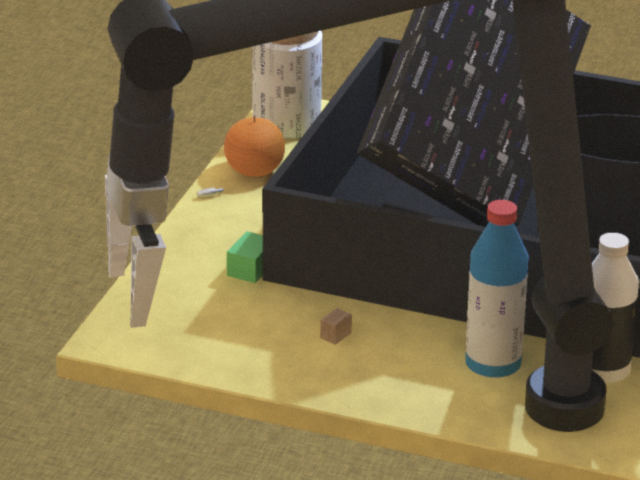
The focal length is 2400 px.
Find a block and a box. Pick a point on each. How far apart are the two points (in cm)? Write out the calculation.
Block: at (336, 326), depth ≈ 259.2 cm
Box: at (459, 107), depth ≈ 264.3 cm
Gap in the image plane ≈ 27.5 cm
Depth gap = 264.3 − 259.2 = 5.1 cm
Total distance = √(gap in the image plane² + depth gap²) = √(27.5² + 5.1²) = 28.0 cm
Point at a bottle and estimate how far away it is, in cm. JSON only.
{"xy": [621, 304], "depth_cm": 249.8}
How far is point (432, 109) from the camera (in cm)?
262.6
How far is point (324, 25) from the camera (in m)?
2.149
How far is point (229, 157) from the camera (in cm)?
288.9
